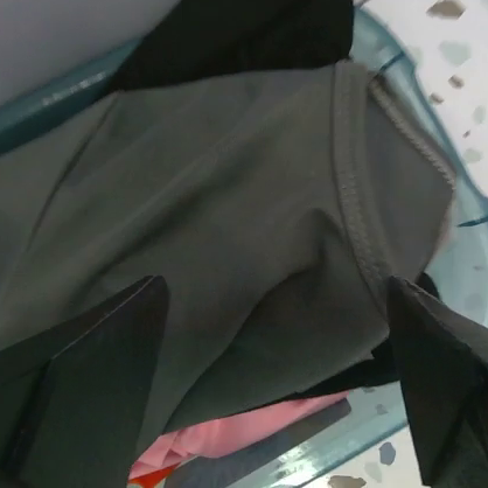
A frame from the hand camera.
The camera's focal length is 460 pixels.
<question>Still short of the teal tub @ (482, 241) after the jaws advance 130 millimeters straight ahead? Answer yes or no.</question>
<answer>no</answer>
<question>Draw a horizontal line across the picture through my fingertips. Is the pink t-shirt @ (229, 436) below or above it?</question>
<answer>below</answer>
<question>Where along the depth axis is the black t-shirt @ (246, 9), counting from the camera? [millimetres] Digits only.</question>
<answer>225</answer>
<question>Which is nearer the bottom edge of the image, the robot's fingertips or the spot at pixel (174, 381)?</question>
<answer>the spot at pixel (174, 381)</answer>
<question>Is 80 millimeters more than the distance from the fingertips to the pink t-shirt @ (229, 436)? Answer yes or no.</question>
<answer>no</answer>
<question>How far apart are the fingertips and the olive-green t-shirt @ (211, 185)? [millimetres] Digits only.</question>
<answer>61</answer>
